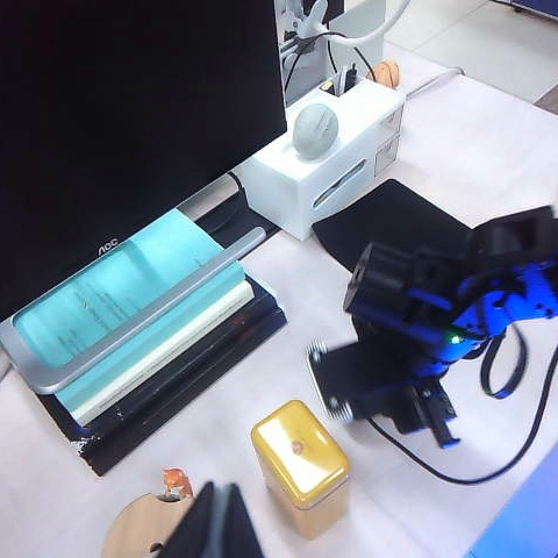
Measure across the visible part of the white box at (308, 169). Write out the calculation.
Actual size ≈ 25.9 cm
Edge pixels: (265, 216), (385, 87)
Size in the image = √((385 − 265)² + (216 − 87)²) = 176 px
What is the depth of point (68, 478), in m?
0.607
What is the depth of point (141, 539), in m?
0.483
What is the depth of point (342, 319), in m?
0.697
